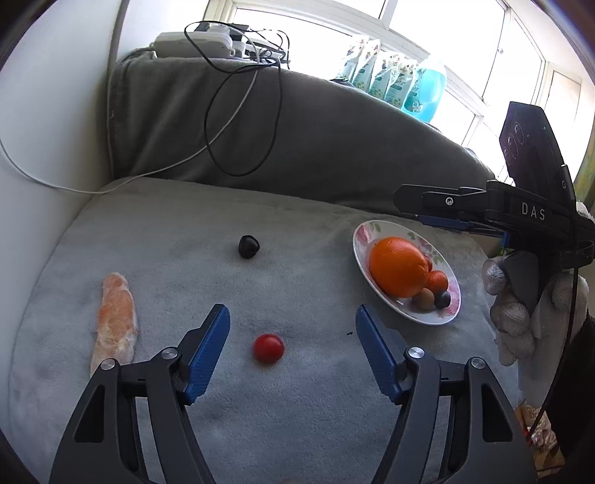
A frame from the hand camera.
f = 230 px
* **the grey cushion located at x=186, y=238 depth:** 238 mm
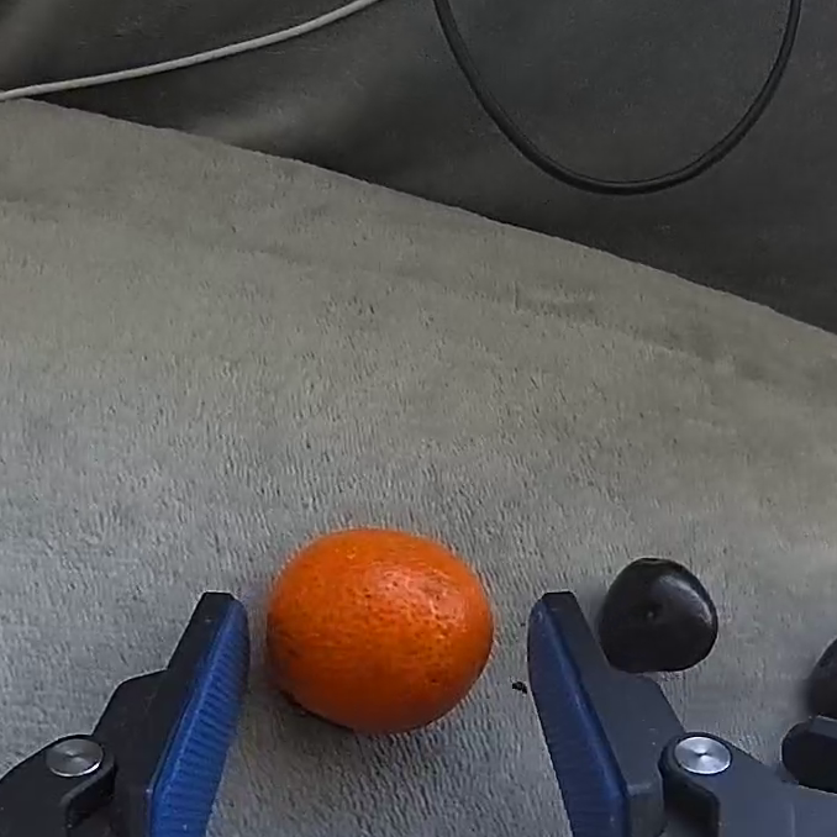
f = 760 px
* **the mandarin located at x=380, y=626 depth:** 108 mm
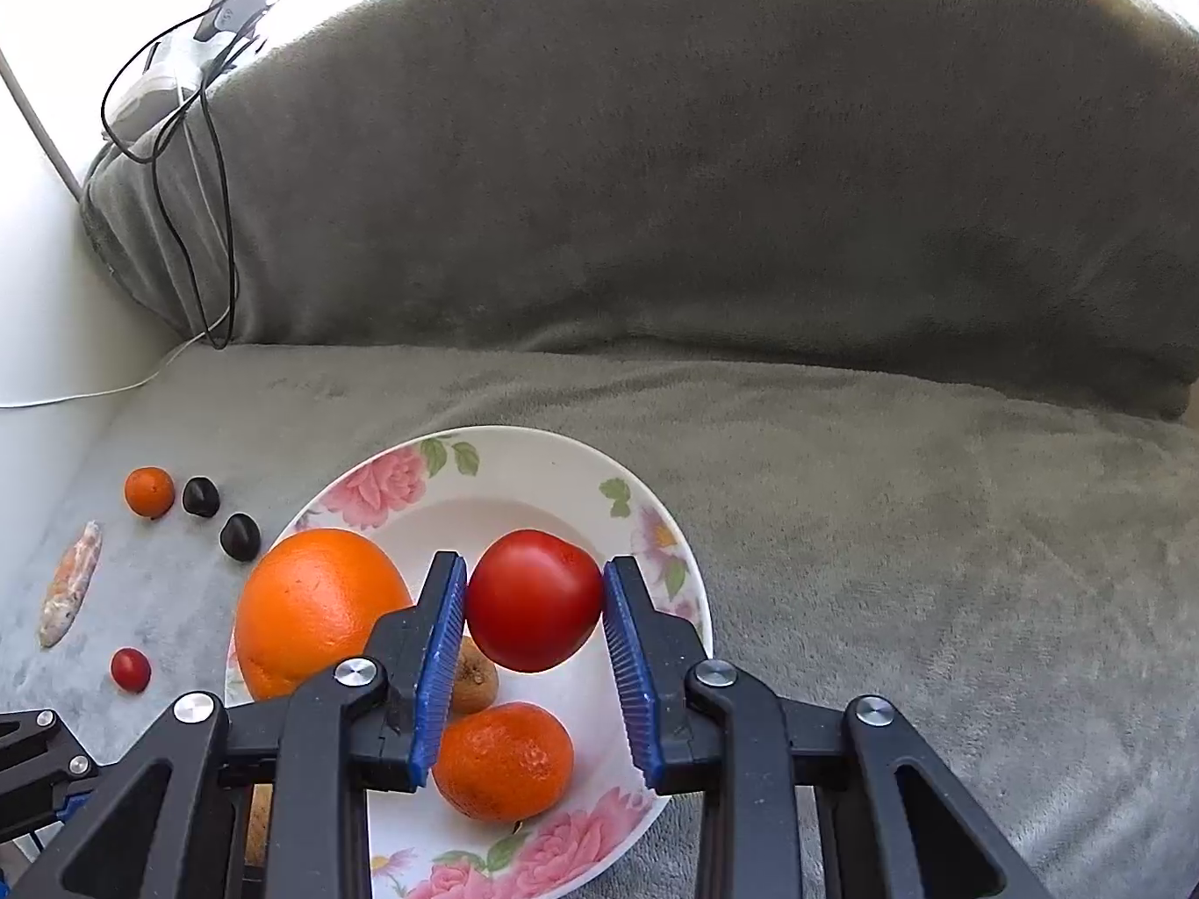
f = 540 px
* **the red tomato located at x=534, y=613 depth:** 110 mm
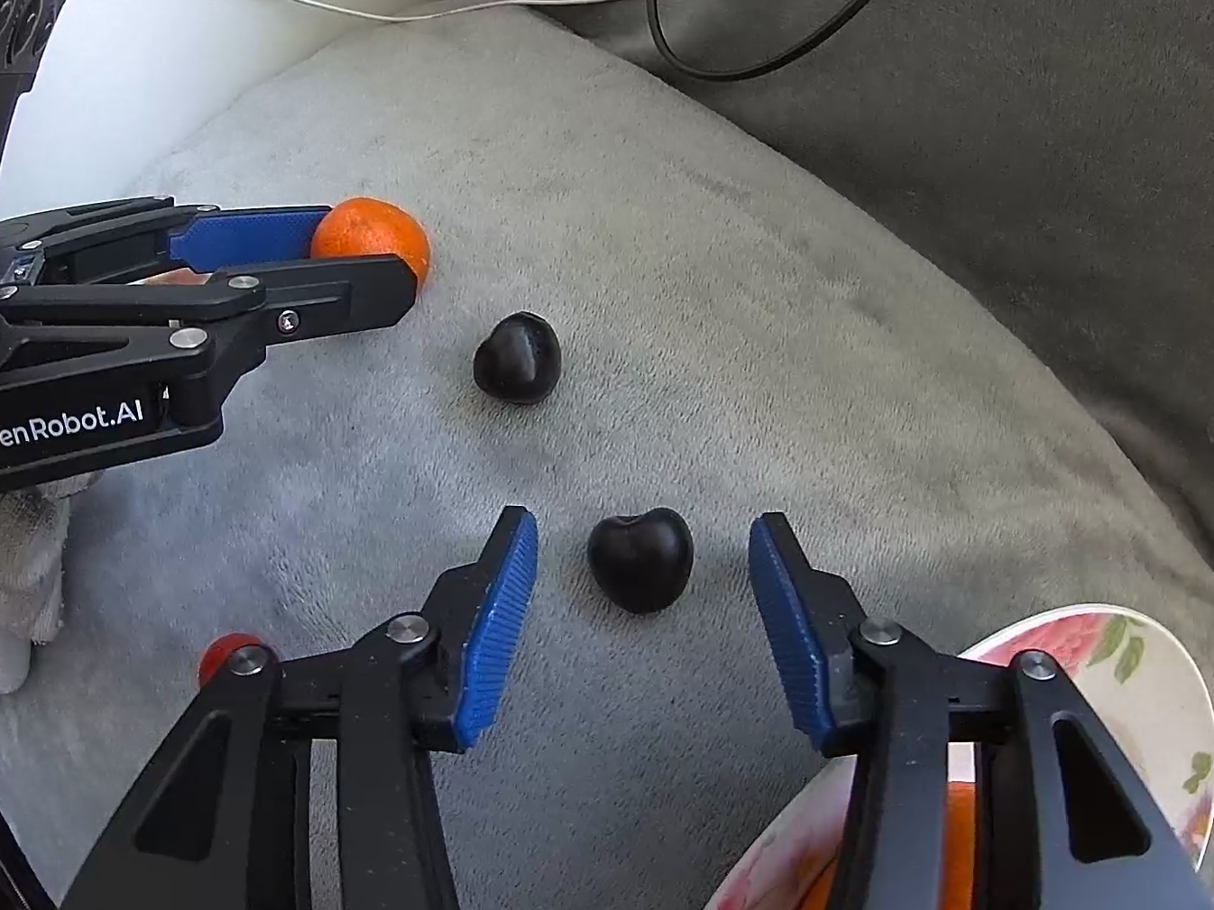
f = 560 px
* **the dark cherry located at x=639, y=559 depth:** 112 mm
